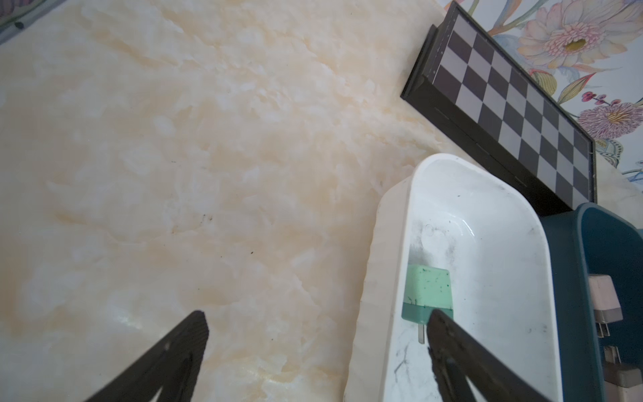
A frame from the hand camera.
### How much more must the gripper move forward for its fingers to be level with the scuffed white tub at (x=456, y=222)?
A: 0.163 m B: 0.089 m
A

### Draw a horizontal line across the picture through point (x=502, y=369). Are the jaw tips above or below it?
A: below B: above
B

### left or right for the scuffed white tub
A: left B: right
B

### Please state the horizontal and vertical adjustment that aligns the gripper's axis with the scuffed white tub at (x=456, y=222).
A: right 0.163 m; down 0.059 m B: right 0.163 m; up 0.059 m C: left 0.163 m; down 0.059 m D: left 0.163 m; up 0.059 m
A

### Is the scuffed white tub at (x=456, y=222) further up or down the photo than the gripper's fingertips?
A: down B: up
B

